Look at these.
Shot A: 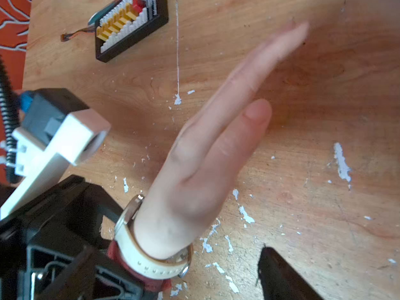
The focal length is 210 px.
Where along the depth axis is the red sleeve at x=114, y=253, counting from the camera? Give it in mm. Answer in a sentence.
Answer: Relative to the camera, the red sleeve at x=114, y=253 sits at a depth of 143 mm.
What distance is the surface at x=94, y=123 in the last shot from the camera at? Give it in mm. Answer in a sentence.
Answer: In camera coordinates, the surface at x=94, y=123 in the last shot has a depth of 135 mm.
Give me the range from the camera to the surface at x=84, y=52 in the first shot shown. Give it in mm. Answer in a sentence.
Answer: The camera is separated from the surface at x=84, y=52 in the first shot shown by 390 mm.
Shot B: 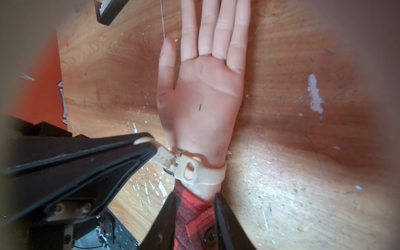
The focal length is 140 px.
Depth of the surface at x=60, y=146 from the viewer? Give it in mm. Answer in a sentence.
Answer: The surface at x=60, y=146 has a depth from the camera of 82 mm.
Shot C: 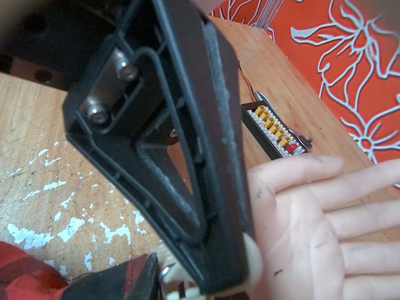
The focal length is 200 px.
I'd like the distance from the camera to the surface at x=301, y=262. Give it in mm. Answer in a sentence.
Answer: Along the camera's viewing axis, the surface at x=301, y=262 is 122 mm out.
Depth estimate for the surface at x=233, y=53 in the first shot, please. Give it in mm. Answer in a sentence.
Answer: From the lens, the surface at x=233, y=53 in the first shot is about 231 mm away.
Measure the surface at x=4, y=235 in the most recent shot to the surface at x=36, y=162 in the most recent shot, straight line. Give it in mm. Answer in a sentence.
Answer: distance from the surface at x=4, y=235 in the most recent shot to the surface at x=36, y=162 in the most recent shot is roughly 70 mm
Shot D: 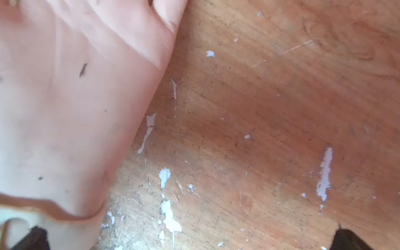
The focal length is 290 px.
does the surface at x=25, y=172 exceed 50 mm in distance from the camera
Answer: Yes
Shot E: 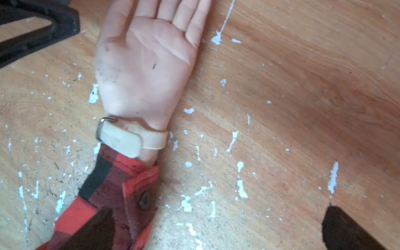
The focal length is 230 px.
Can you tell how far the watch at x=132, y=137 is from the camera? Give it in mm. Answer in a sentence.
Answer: The z-distance from the camera to the watch at x=132, y=137 is 191 mm.
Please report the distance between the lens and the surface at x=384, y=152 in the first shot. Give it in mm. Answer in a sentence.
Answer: Looking through the camera, the surface at x=384, y=152 in the first shot is about 169 mm away.
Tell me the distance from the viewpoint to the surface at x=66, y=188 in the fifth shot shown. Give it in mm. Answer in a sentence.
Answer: Relative to the camera, the surface at x=66, y=188 in the fifth shot shown sits at a depth of 253 mm.
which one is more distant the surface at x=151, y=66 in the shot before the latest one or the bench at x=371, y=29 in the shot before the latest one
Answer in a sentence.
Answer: Between the surface at x=151, y=66 in the shot before the latest one and the bench at x=371, y=29 in the shot before the latest one, the greater distance from the camera belongs to the bench at x=371, y=29 in the shot before the latest one.
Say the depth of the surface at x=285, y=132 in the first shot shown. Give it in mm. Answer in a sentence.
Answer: Seen from the camera, the surface at x=285, y=132 in the first shot shown lies at a depth of 202 mm.
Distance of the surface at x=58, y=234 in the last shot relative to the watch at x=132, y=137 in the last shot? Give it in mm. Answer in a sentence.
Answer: From the watch at x=132, y=137 in the last shot to the surface at x=58, y=234 in the last shot it is 82 mm.
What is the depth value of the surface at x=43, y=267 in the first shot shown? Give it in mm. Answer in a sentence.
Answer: The surface at x=43, y=267 in the first shot shown sits 125 mm from the camera.
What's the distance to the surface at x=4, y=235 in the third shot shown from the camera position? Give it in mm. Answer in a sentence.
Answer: The distance between the lens and the surface at x=4, y=235 in the third shot shown is 160 mm.
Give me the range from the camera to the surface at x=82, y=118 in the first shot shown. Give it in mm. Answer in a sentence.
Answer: The surface at x=82, y=118 in the first shot shown appears at a camera distance of 130 mm.
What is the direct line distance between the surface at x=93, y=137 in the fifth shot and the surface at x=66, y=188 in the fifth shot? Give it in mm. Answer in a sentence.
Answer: Going straight from the surface at x=93, y=137 in the fifth shot to the surface at x=66, y=188 in the fifth shot covers 53 mm.
